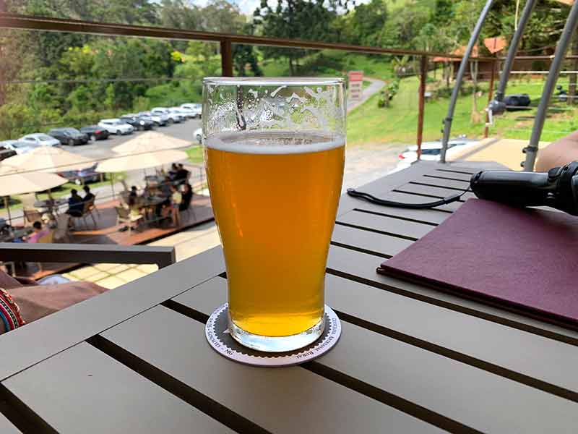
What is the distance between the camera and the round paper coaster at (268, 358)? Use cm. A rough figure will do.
44 cm

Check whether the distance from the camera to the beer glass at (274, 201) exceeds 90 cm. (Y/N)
N

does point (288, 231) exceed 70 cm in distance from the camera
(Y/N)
N

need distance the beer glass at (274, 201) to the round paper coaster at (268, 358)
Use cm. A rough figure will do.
10 cm

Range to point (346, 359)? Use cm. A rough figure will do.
44 cm

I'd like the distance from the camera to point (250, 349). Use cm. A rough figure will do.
44 cm

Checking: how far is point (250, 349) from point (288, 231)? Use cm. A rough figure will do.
8 cm

